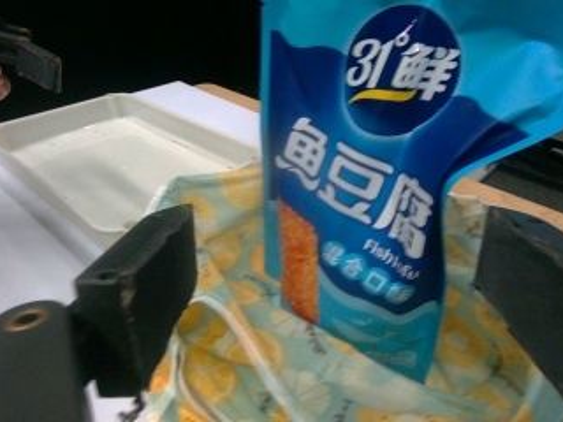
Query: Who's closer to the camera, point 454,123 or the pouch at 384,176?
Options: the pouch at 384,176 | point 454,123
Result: point 454,123
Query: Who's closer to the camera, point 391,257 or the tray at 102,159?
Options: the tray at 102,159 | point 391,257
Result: point 391,257
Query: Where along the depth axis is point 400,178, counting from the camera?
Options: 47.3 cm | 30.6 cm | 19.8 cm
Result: 19.8 cm
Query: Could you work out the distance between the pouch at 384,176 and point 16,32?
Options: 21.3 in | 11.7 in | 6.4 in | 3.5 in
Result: 11.7 in
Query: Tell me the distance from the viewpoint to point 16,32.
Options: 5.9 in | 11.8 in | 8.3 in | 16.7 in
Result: 11.8 in
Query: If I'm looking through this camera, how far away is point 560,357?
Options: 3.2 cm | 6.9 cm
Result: 6.9 cm
